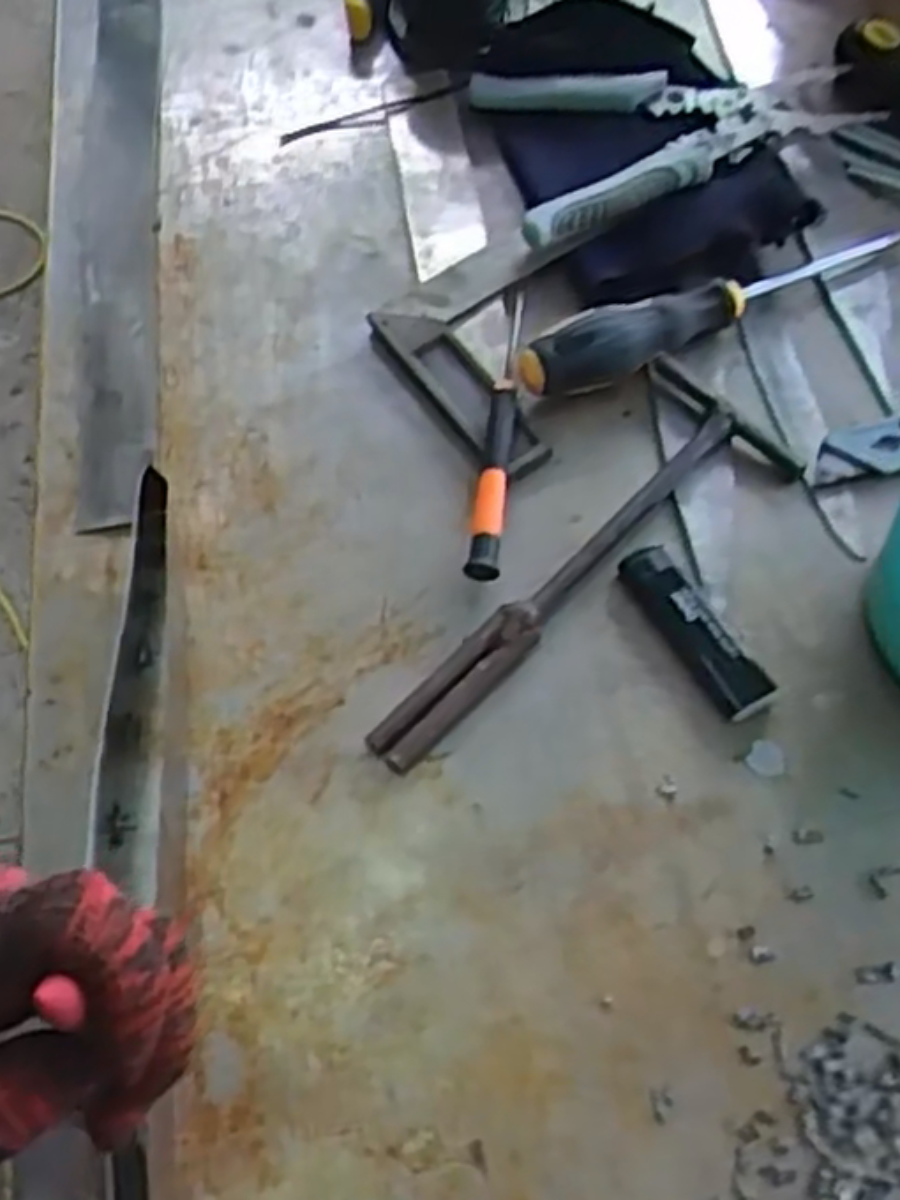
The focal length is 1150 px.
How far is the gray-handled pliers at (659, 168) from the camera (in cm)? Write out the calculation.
Edges: (536, 247), (881, 114)
Real span across the line of sight ~ 18.9 cm
Span in the image = sqrt((881 - 536)**2 + (247 - 114)**2) = 370 px
Distance = focal length * real span / span in the image = 1150 * 18.9 / 370 = 58.7 cm
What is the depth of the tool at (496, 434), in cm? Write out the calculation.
Edges: (514, 289), (480, 581)
Real span across the line of sight ~ 13.1 cm
Span in the image = sqrt((514 - 480)**2 + (581 - 289)**2) = 294 px
Distance = focal length * real span / span in the image = 1150 * 13.1 / 294 = 51.2 cm
